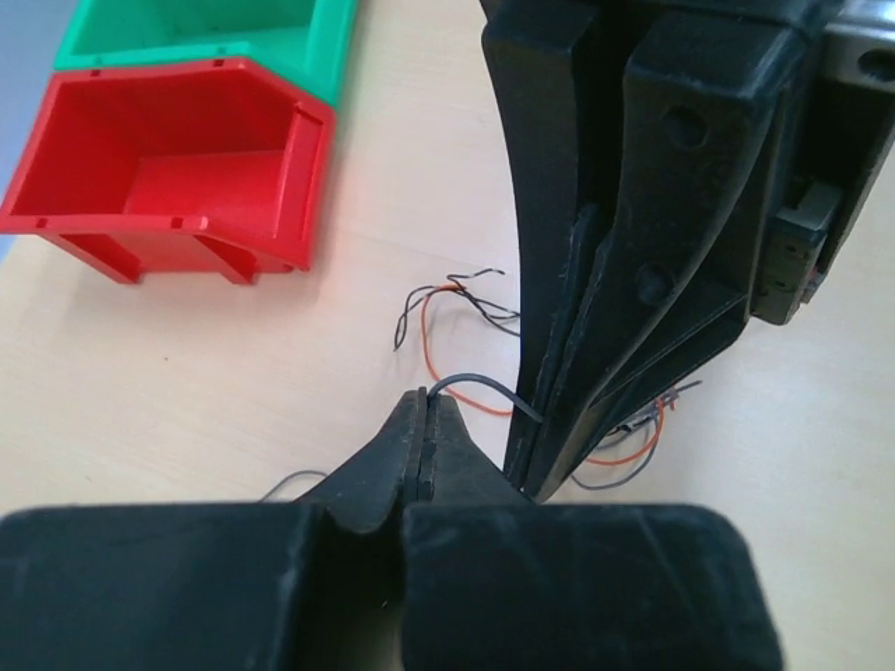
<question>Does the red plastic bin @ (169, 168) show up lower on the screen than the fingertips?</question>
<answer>no</answer>
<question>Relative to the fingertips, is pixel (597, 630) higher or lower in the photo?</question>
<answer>lower</answer>
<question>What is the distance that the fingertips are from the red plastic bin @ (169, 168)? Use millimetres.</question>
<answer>~369 millimetres</answer>
